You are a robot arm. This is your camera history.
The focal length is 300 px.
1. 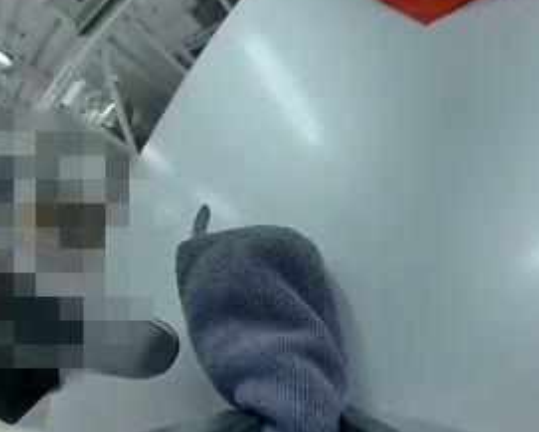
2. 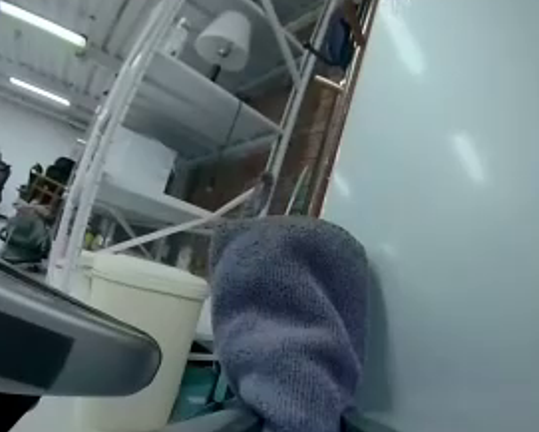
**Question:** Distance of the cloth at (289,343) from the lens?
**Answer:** ~9.6 centimetres

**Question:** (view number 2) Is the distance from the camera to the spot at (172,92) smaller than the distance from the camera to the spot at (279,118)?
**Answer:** Yep

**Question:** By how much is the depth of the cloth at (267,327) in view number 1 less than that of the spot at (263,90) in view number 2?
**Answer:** 153.4 centimetres

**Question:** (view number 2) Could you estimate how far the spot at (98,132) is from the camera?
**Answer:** ~136.1 centimetres

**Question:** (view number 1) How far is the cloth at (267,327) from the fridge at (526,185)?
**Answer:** ~12.3 centimetres

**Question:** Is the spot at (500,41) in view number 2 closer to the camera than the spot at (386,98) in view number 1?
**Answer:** Yep

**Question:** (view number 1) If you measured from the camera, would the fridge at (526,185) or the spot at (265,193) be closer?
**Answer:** The fridge at (526,185)

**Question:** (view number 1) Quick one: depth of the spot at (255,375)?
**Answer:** ~9.1 centimetres

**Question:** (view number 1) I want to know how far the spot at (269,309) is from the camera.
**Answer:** ~10.3 centimetres

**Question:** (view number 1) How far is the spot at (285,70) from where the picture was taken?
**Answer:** ~22.8 centimetres

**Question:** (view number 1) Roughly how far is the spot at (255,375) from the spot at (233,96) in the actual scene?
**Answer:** ~22.5 centimetres

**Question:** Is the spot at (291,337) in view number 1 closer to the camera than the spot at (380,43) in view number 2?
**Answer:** Yep

